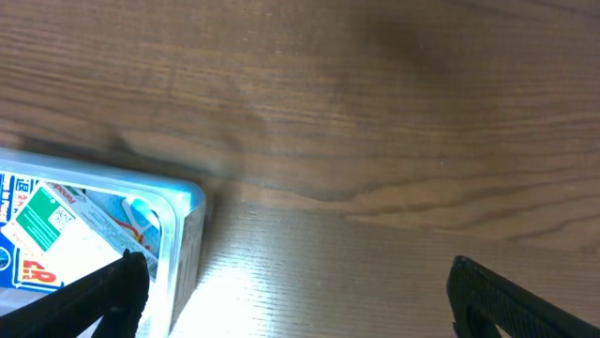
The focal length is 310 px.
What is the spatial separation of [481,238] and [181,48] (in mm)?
311

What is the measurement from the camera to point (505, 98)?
0.260 meters

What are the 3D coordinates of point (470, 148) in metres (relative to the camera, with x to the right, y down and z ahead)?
(0.150, -0.016, 0.263)

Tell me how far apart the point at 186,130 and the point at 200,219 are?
77 millimetres

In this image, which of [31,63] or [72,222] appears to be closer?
[72,222]

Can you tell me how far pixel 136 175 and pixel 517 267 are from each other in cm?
33.9

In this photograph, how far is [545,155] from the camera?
0.263 meters

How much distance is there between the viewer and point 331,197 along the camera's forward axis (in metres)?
0.268

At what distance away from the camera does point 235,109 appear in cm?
26.3

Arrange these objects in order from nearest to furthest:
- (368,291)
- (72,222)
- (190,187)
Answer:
(72,222) < (190,187) < (368,291)

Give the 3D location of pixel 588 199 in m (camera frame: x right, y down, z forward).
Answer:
(0.256, 0.028, 0.265)

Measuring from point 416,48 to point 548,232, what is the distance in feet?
0.659

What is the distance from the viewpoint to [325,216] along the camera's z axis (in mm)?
269

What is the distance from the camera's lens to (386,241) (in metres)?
0.271

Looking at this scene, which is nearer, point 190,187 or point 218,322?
point 190,187

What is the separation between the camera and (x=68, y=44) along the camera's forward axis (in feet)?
0.851

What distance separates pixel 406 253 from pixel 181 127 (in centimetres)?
22.8

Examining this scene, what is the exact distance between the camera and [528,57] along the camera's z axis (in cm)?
25.7

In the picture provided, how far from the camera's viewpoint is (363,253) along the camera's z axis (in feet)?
0.891

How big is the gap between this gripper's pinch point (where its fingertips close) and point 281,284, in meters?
0.193

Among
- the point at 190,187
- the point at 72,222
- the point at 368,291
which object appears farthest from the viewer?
the point at 368,291

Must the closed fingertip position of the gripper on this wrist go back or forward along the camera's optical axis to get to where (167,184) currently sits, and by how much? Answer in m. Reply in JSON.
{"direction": "forward", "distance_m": 0.143}

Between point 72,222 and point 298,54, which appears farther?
point 298,54

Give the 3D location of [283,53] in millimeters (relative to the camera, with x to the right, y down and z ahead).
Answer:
(-12, -97, 259)

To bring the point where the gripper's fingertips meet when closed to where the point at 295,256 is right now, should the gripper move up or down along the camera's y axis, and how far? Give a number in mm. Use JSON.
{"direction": "down", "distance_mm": 45}

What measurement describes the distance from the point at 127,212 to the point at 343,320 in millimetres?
208

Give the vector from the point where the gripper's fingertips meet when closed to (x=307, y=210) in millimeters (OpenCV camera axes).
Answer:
(9, 3, 174)
